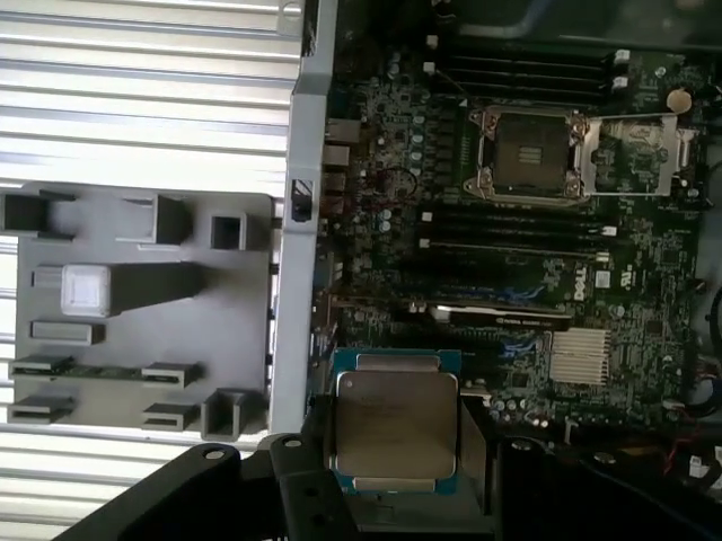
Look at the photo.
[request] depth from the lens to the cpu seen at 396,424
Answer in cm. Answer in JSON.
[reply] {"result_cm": 15.7}
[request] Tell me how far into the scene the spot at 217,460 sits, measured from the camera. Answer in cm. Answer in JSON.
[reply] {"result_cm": 9.9}
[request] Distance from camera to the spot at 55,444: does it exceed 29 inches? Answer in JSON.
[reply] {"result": false}
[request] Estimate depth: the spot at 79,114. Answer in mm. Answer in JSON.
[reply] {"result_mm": 382}
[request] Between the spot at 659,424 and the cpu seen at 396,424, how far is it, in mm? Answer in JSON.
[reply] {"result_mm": 321}
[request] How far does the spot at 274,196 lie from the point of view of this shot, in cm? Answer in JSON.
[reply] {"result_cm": 38.1}
